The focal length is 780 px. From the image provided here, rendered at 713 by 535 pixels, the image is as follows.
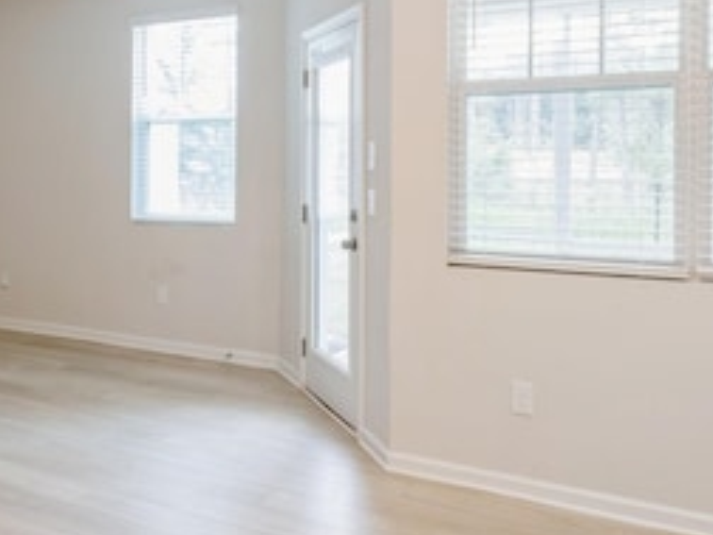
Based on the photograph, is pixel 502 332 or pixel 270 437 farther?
pixel 270 437

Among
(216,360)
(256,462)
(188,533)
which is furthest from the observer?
(216,360)

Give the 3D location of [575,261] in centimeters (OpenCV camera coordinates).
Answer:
(81, -4, 314)

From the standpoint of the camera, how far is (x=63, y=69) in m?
5.49

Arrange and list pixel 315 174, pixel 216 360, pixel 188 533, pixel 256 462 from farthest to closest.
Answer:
pixel 216 360, pixel 315 174, pixel 256 462, pixel 188 533

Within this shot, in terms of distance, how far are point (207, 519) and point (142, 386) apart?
1.77 m

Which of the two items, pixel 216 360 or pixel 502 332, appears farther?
pixel 216 360

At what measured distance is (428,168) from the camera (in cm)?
330

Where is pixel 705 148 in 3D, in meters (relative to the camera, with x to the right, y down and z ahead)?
(1.23, -0.45, 2.93)

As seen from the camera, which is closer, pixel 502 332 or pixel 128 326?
pixel 502 332

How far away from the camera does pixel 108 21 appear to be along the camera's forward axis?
532 centimetres

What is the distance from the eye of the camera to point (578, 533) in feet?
10.1

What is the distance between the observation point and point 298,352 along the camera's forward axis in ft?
15.8

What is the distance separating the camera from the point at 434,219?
331 cm

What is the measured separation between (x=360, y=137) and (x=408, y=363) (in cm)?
107

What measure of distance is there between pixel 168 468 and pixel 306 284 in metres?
1.48

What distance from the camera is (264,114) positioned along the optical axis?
16.2ft

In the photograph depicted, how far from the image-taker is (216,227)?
5.20m

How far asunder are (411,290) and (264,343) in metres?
2.02

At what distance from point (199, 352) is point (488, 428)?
2.55 m

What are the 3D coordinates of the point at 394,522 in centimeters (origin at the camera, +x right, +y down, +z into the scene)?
(11, 92, 308)

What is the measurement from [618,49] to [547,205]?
643 mm

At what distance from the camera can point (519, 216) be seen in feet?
10.5
